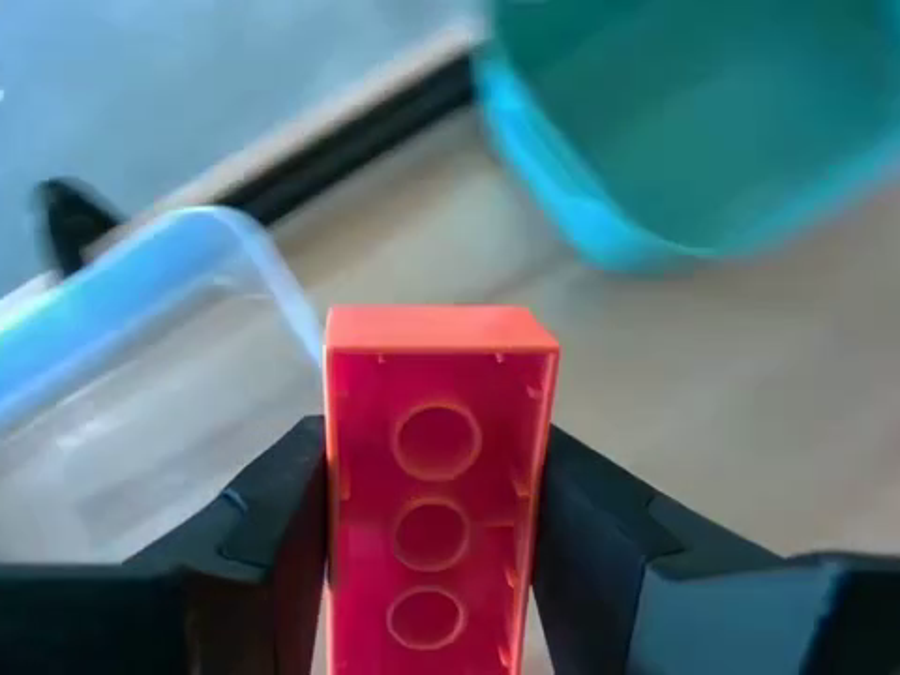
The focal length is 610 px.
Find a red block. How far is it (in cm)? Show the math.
Pixel: (441, 372)
Edges: (330, 490), (537, 490)
Span in the image = 537 - 330 = 207 px
True span ≈ 2.8 cm
Depth = focal length × true span / span in the image = 610 × 2.8 / 207 = 8.3 cm
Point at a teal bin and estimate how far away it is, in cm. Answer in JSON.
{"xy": [698, 120], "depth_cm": 29.0}
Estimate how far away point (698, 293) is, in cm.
27.8
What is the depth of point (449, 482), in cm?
8.2
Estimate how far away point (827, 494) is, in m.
0.255
